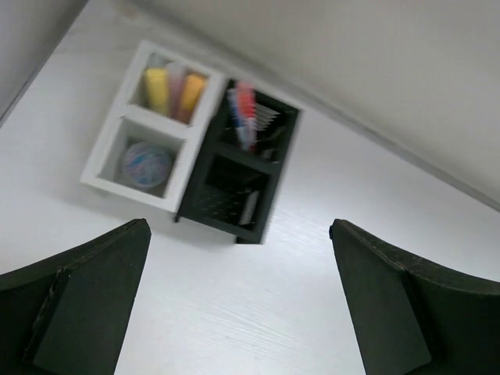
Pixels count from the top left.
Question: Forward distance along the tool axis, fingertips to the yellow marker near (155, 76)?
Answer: 25.3 cm

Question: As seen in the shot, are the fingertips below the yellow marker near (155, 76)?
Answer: yes

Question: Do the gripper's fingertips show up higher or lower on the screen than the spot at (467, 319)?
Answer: higher

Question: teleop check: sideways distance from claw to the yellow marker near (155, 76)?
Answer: 10.9 cm left

